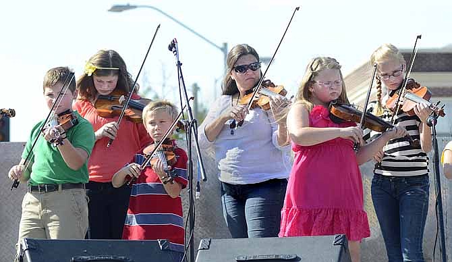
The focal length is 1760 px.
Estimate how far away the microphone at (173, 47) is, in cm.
948.4
